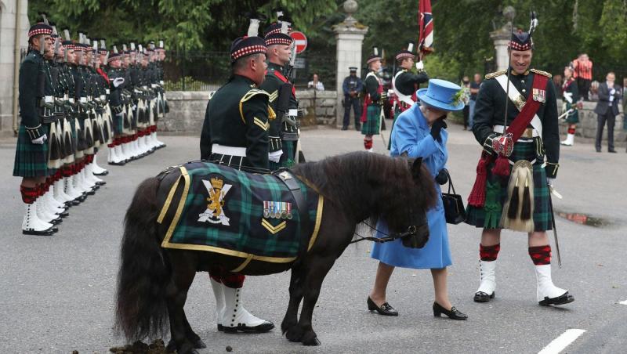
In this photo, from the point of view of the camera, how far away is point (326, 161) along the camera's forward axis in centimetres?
603

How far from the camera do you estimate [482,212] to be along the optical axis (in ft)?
24.9

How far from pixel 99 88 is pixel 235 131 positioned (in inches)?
295

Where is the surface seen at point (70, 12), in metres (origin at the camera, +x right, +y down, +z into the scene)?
(-6.28, -4.24, 25.88)

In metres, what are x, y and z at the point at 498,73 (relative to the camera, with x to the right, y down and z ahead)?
(1.39, -0.78, 7.57)

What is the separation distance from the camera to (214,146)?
20.7ft

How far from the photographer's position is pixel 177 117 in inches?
930

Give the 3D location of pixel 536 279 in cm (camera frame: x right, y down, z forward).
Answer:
(180, 82, 809)

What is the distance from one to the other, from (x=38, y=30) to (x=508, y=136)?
16.3 feet

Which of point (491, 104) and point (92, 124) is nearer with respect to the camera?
point (491, 104)

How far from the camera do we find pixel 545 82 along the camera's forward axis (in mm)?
7484

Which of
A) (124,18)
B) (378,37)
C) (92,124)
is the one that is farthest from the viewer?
(378,37)

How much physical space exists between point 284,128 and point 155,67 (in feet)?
31.4

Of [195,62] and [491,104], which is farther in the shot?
[195,62]

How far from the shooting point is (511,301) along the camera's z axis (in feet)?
24.9

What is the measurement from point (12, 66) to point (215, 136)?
15127 mm

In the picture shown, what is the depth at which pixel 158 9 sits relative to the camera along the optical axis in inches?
1020

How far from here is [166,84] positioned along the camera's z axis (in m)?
24.2

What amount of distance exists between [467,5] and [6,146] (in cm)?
1843

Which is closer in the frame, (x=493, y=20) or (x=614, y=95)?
(x=614, y=95)

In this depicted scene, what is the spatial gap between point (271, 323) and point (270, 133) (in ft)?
9.78

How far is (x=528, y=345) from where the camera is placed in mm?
6301

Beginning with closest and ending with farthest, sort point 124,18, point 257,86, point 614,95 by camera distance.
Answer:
point 257,86 < point 614,95 < point 124,18
